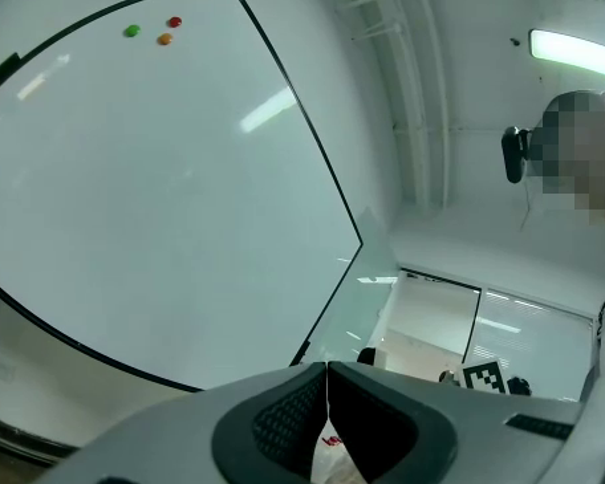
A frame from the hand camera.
The distance from the camera to pixel x=273, y=157 is 58 cm.
The vector from pixel x=430, y=305 to pixel x=199, y=239 has a length of 210 cm.
Of pixel x=403, y=208 and pixel x=345, y=291, the more remote from the camera is pixel x=403, y=208.
From the lens, pixel x=430, y=305 is about 173 cm away.
In this image, the depth of pixel x=480, y=326 is roughly 130 cm.
Judging by eye, pixel x=199, y=239 is 46 cm from the camera.
The actual distance between pixel x=480, y=326 and pixel x=403, y=208 is close to 177 cm.
The distance separating pixel x=348, y=263 and pixel x=345, y=291 is roughly 45 cm.
